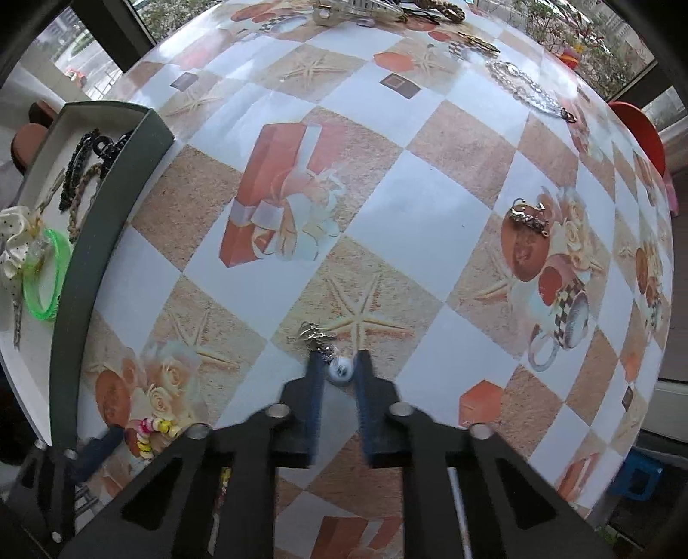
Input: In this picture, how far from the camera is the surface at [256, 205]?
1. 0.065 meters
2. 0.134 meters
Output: 2
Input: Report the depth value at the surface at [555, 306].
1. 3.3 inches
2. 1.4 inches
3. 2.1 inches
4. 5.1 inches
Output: 4
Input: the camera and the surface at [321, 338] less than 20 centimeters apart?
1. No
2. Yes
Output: 2
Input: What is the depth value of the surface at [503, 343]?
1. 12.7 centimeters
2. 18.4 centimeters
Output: 1
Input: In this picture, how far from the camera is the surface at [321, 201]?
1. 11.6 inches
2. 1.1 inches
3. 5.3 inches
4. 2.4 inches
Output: 3
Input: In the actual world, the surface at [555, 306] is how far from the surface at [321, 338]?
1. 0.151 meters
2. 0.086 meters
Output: 1
